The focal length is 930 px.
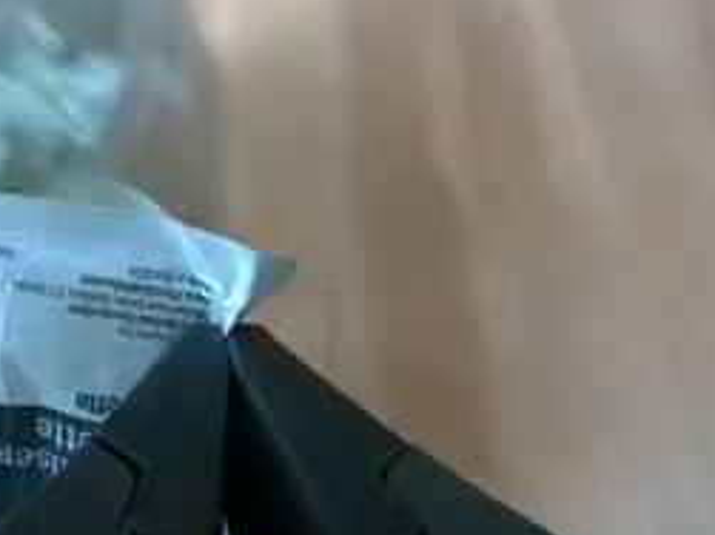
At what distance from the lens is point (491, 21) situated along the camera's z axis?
355 millimetres

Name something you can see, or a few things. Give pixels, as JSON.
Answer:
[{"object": "white packet", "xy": [52, 320]}]

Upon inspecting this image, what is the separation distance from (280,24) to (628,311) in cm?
19.0

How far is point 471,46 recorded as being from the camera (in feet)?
1.152

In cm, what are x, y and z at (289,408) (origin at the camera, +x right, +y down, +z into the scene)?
(-0.6, 1.3, 8.4)

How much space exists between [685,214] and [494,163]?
0.195 feet

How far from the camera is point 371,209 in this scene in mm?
326

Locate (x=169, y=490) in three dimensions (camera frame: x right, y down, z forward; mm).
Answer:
(-14, 16, 67)

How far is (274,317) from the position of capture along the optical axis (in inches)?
12.40

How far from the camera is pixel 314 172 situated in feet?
1.125

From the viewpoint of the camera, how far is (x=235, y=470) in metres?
0.090

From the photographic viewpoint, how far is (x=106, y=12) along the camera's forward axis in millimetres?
359

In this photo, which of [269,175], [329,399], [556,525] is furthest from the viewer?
[269,175]

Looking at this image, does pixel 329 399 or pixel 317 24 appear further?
pixel 317 24

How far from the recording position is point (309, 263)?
12.70 inches

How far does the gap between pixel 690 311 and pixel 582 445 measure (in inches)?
1.89

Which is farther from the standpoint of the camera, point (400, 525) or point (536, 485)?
point (536, 485)

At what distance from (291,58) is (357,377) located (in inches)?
5.80
